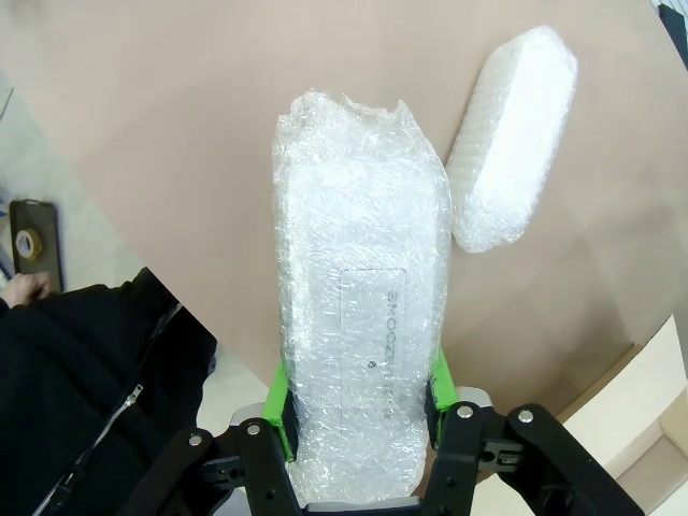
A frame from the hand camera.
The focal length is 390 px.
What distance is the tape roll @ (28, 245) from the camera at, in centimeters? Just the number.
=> 119.9
